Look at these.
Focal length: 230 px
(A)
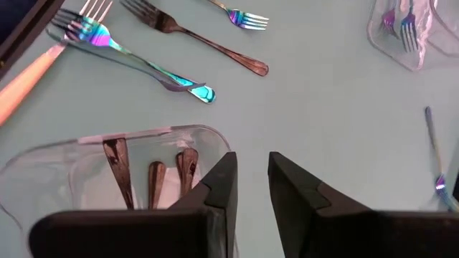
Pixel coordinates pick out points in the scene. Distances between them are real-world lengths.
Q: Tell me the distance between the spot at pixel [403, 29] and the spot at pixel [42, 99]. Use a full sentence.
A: distance from the spot at pixel [403, 29] to the spot at pixel [42, 99] is roughly 58.0 centimetres
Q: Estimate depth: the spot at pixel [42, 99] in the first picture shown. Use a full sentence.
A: The camera's distance to the spot at pixel [42, 99] in the first picture shown comes out to 25.2 centimetres.
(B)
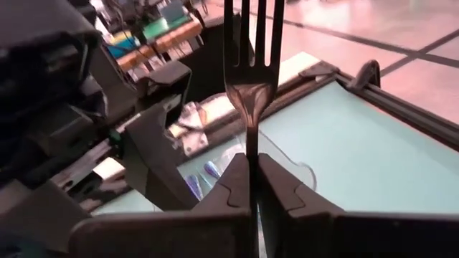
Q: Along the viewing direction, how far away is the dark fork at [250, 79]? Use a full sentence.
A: The dark fork at [250, 79] is at a depth of 10.0 centimetres.
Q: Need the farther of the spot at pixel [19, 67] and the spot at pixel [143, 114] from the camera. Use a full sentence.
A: Between the spot at pixel [143, 114] and the spot at pixel [19, 67], the one that lies farther from the camera is the spot at pixel [143, 114].
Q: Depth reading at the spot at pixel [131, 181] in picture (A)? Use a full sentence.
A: The spot at pixel [131, 181] in picture (A) lies at roughly 27.7 centimetres from the camera.
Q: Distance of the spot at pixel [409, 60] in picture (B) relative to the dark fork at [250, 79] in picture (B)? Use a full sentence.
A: The actual distance between the dark fork at [250, 79] in picture (B) and the spot at pixel [409, 60] in picture (B) is close to 208.9 centimetres.
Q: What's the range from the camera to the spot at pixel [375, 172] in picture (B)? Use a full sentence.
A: Judging by eye, the spot at pixel [375, 172] in picture (B) is 29.3 centimetres from the camera.
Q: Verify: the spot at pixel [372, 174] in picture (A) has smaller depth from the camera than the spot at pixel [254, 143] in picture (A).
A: No.
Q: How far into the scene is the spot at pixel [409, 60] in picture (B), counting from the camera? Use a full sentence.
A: From where the picture was taken, the spot at pixel [409, 60] in picture (B) is about 167.0 centimetres away.
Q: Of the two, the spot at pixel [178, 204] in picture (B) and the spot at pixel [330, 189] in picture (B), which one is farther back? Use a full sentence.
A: Ranking the spot at pixel [178, 204] in picture (B) and the spot at pixel [330, 189] in picture (B) by depth, the farther comes out as the spot at pixel [330, 189] in picture (B).
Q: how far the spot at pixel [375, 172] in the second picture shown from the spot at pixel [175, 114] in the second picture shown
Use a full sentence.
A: The 3D distance between the spot at pixel [375, 172] in the second picture shown and the spot at pixel [175, 114] in the second picture shown comes to 26.0 centimetres.
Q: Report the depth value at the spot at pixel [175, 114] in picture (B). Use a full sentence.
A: Along the camera's viewing axis, the spot at pixel [175, 114] in picture (B) is 19.0 centimetres out.
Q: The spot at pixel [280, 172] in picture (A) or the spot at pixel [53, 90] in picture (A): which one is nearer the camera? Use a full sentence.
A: Of the spot at pixel [280, 172] in picture (A) and the spot at pixel [53, 90] in picture (A), the camera is closer to the spot at pixel [280, 172] in picture (A).
